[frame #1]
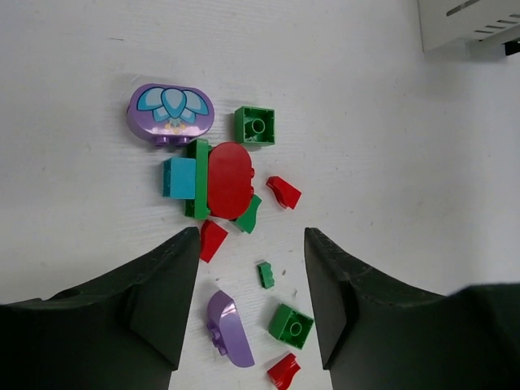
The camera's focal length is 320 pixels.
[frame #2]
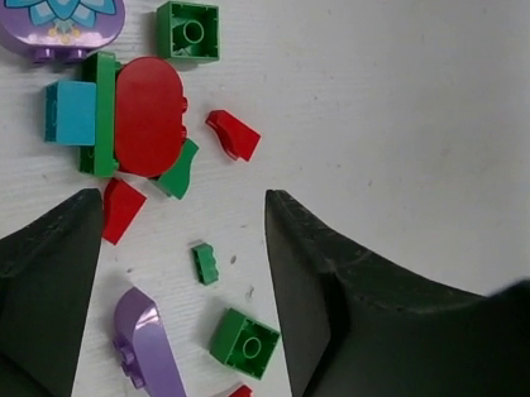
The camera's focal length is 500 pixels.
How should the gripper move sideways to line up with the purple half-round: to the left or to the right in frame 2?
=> left
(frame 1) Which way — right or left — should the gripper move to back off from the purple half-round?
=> right
